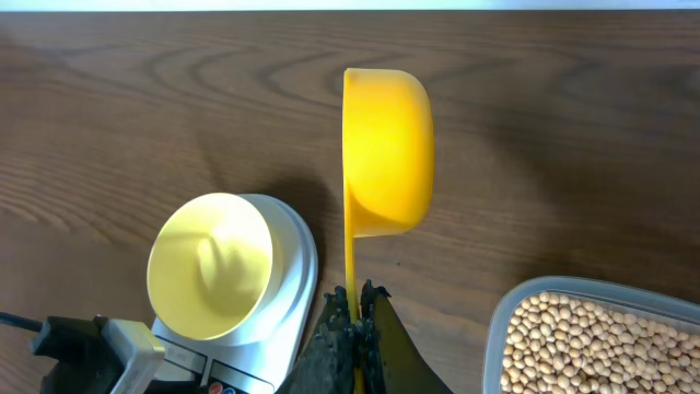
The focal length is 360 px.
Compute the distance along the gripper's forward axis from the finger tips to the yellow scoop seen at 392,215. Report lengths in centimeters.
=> About 2.4 cm.
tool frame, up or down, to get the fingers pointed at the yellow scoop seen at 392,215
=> In the gripper's own frame, the vertical direction toward the yellow scoop seen at 392,215 is up.
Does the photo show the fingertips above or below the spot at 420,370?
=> The fingertips appear above the spot at 420,370 in the photo.
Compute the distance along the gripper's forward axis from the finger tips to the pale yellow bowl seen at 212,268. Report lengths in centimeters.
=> About 20.3 cm.
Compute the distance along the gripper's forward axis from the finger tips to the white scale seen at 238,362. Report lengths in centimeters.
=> About 15.5 cm.
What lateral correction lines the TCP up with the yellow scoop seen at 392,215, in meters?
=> From here, 0.014 m to the right.
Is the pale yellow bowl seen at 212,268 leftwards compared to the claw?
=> Yes.
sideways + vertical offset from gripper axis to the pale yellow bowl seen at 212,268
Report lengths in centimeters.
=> It's 12.8 cm to the left and 13.1 cm down.
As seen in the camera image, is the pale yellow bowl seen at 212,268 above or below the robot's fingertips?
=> The pale yellow bowl seen at 212,268 appears above the robot's fingertips in the camera image.
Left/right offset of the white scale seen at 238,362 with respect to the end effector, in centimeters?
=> Close to 9.8 cm to the left.
